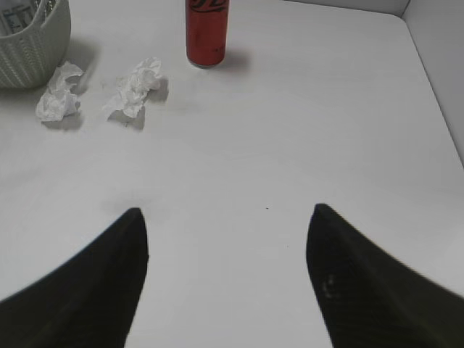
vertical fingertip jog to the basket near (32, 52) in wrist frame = 17mm up.
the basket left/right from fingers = 217mm to the left.
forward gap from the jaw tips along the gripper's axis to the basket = 328mm.
